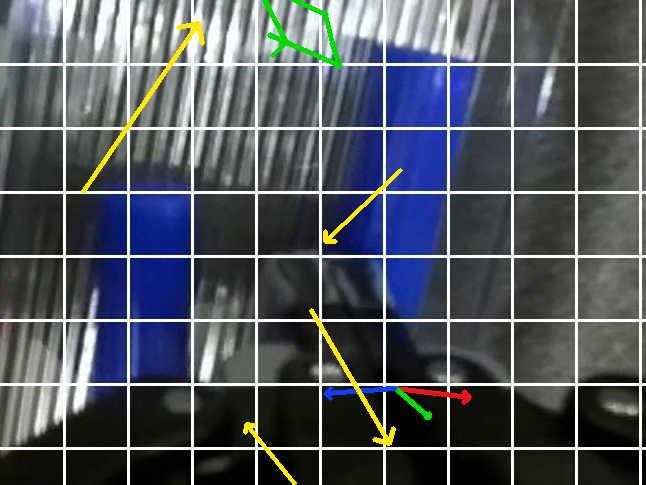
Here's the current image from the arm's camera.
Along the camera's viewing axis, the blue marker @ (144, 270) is 163 mm out.
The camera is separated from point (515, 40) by 190 mm.
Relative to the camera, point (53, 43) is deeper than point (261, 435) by 50 mm.
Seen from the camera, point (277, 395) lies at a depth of 131 mm.
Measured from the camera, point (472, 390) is 129 mm away.
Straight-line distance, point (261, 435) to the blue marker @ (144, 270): 48 mm.
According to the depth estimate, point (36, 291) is 181 mm from the camera.
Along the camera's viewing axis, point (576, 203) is 198 mm out.
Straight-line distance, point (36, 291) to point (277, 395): 68 mm.
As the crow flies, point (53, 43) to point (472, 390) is 93 mm.
